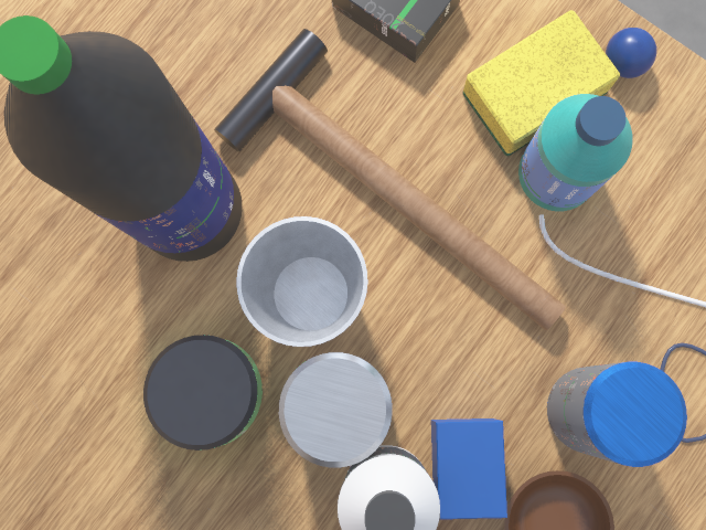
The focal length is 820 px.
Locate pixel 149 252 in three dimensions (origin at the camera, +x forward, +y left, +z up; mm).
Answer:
(662, 163, 10)

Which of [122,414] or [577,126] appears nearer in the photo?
[577,126]

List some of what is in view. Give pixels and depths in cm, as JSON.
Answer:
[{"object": "block", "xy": [469, 468], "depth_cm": 57.3}, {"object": "bottle", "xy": [388, 494], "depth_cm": 48.1}, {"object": "can", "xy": [335, 410], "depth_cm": 53.0}]

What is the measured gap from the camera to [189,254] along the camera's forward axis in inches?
24.86

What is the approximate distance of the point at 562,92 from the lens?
24.92 inches

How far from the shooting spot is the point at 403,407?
0.637 m

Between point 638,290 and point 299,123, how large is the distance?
0.987ft

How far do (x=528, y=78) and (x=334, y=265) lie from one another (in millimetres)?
211

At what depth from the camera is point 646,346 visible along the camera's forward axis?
63.8cm

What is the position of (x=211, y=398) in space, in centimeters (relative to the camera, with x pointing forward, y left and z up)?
(60.8, 10.5, -9.8)

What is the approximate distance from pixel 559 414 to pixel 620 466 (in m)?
0.085

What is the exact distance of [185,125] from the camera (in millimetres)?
471

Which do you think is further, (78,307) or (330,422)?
(78,307)

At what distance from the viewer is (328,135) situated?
0.646 meters

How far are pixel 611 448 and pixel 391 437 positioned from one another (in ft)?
0.601

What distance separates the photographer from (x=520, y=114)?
0.631 m

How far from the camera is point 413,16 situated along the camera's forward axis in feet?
2.130
